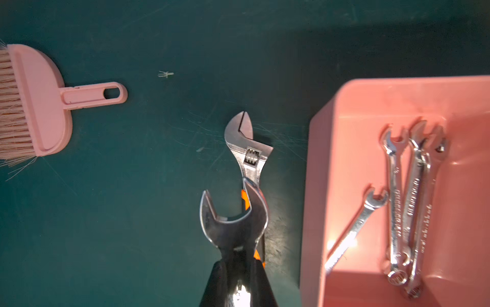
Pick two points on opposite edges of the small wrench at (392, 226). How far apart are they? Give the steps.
Actual size ≈ 16.1 cm
Edges: (392, 284), (394, 141)
Apparent size = sqrt((394 - 392)^2 + (284 - 141)^2) = 143 px
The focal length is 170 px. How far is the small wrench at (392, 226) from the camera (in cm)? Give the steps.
Depth = focal length * actual size / apparent size = 170 * 16.1 / 143 = 19.1 cm
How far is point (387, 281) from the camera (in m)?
0.212
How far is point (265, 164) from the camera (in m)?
0.202
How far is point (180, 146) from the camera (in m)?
0.210
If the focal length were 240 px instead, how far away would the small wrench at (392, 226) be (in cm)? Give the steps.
Depth = focal length * actual size / apparent size = 240 * 16.1 / 143 = 27.0 cm
